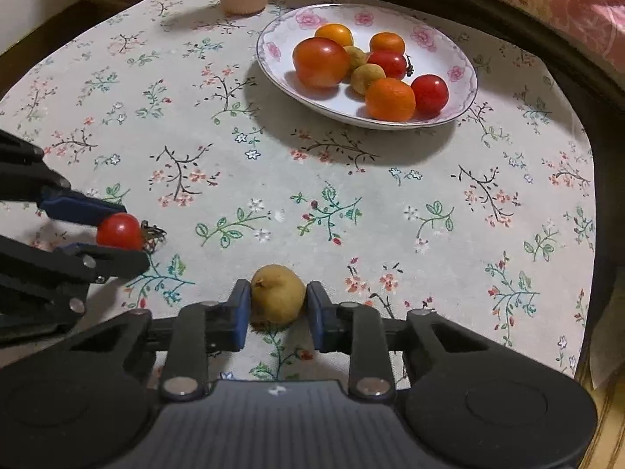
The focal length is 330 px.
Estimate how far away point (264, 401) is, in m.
0.054
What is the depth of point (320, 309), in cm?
10.9
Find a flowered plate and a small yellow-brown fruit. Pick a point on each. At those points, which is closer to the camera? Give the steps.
Flowered plate: at (455, 60), depth: about 23.5 cm
Small yellow-brown fruit: at (277, 294), depth: about 13.4 cm
Compare the depths: 13.4 < 23.5
Closer to the camera: small yellow-brown fruit
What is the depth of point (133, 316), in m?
0.085
